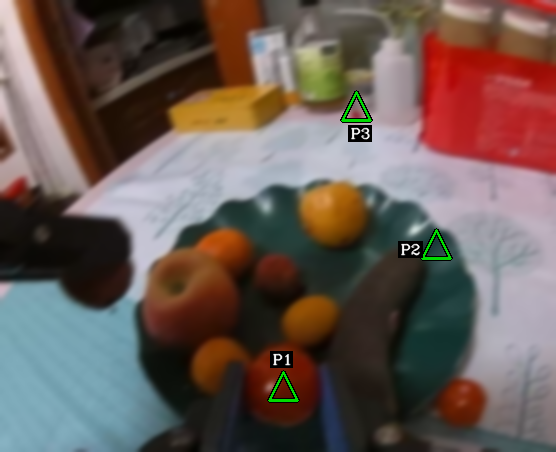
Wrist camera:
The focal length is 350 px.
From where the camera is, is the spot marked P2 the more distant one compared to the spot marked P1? Yes
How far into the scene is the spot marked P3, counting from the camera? 53.3 cm
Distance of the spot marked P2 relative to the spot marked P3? 35.5 cm
